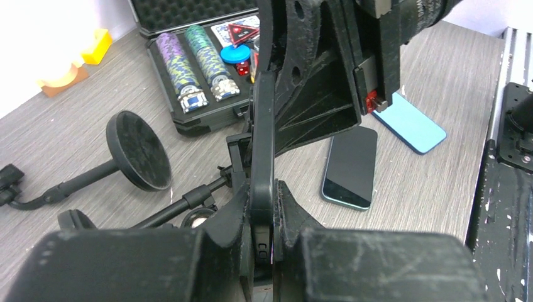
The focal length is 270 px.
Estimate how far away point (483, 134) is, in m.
0.460
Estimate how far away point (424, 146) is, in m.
0.434
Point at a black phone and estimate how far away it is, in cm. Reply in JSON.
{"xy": [350, 167], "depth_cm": 40.9}
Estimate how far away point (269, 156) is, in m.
0.095
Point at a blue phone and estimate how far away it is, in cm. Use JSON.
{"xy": [415, 129], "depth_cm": 45.2}
